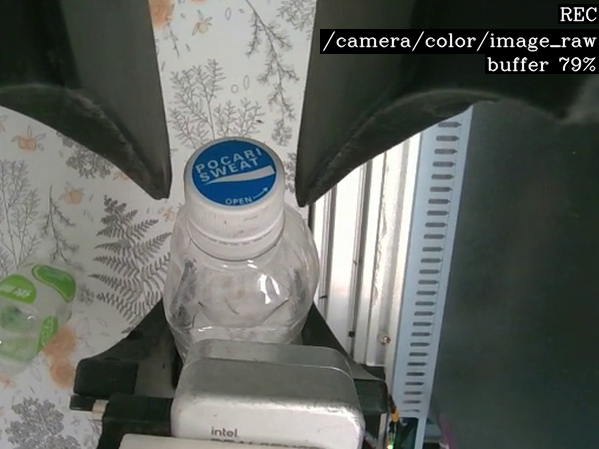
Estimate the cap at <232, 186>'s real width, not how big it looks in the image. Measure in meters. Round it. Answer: 0.03 m
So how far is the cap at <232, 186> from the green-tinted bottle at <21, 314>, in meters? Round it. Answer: 0.29 m
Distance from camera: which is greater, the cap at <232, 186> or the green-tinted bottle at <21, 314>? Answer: the green-tinted bottle
